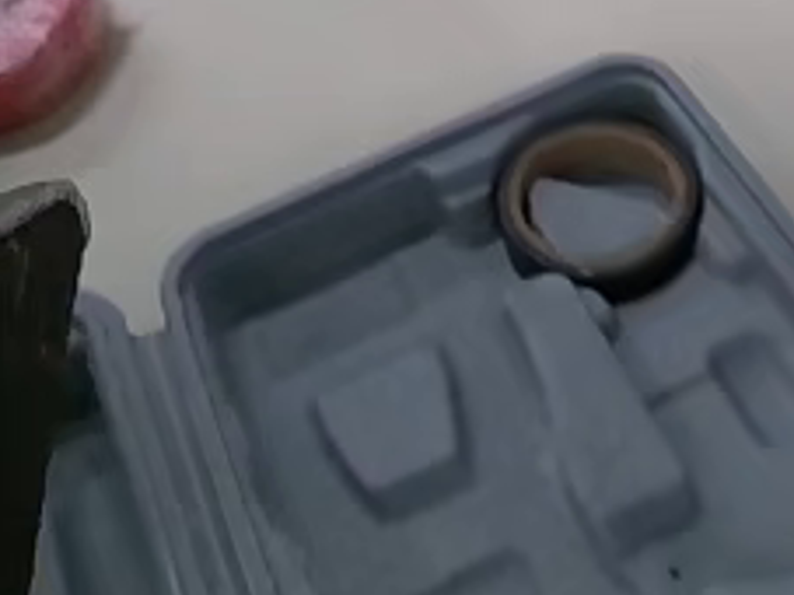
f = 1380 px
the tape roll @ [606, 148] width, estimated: 4.4 centimetres
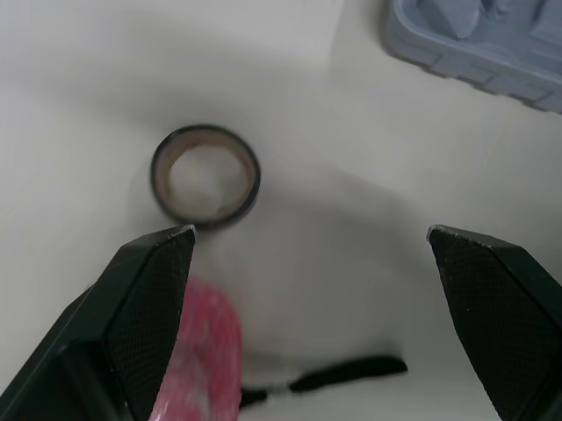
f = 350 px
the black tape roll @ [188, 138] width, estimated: 4.3 centimetres
